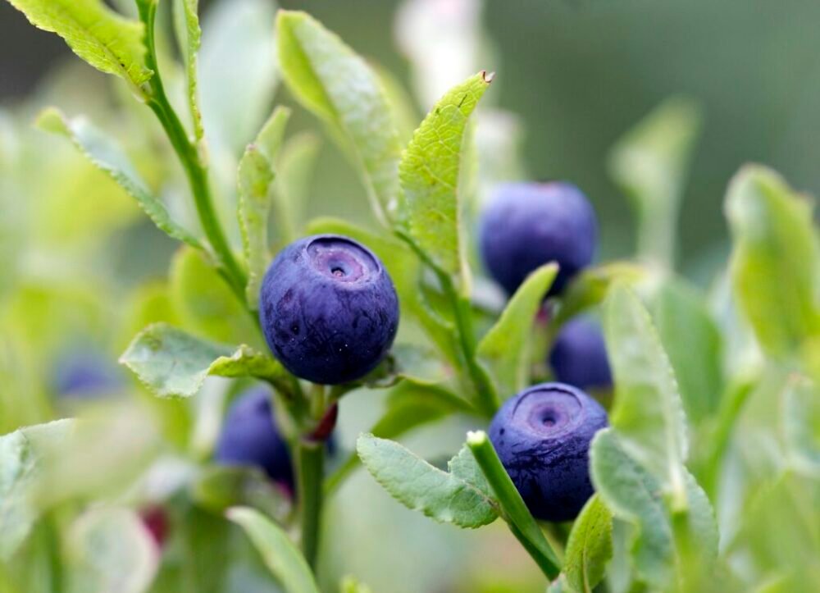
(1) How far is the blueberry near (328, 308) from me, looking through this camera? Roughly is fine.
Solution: roughly 10 centimetres
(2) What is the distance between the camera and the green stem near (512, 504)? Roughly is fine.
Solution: roughly 10 centimetres
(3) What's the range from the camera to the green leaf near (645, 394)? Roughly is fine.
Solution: roughly 9 centimetres
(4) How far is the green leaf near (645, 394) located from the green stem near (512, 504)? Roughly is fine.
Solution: roughly 1 centimetre
